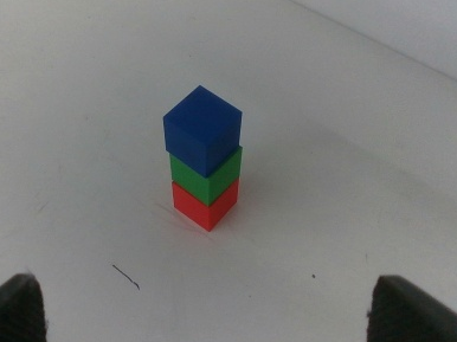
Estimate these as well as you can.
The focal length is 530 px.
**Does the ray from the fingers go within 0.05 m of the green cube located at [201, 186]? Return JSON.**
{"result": false}

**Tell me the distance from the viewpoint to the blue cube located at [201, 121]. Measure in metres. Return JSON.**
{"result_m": 0.441}

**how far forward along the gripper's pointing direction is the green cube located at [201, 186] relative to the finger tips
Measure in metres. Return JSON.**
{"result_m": 0.350}

